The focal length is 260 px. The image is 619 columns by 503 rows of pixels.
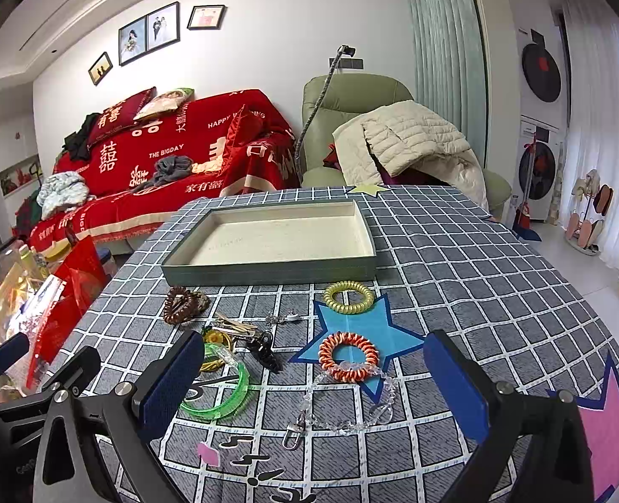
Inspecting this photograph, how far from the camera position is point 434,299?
0.908 feet

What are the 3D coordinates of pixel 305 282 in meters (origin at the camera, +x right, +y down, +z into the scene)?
(-0.005, 0.038, 0.322)

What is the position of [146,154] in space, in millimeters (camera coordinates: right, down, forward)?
(-1231, -744, 1595)

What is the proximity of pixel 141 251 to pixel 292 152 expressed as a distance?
136.6 cm

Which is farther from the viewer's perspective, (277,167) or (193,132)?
(193,132)

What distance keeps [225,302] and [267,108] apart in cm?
167.8

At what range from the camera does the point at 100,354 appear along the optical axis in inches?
8.71

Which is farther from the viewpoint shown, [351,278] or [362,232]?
[362,232]

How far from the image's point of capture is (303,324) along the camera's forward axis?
26.5 centimetres

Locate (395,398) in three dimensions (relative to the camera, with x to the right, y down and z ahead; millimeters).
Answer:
(70, 119, 179)

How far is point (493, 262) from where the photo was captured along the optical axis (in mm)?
326

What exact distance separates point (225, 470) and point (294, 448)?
5.5cm

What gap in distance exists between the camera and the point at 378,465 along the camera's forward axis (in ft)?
0.431

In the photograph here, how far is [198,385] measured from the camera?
200mm

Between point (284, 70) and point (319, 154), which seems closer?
point (319, 154)

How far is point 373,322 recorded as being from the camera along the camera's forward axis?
0.257 m

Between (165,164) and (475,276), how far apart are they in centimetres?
164.2

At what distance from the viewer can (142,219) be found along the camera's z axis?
1.214 meters

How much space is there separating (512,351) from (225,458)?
28.0cm

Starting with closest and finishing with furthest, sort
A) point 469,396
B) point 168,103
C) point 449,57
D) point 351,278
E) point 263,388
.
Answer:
point 469,396 → point 263,388 → point 351,278 → point 449,57 → point 168,103

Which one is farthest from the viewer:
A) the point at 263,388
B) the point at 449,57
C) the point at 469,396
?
the point at 449,57

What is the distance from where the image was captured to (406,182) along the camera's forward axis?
832 millimetres

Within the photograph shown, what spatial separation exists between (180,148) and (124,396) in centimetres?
192.8
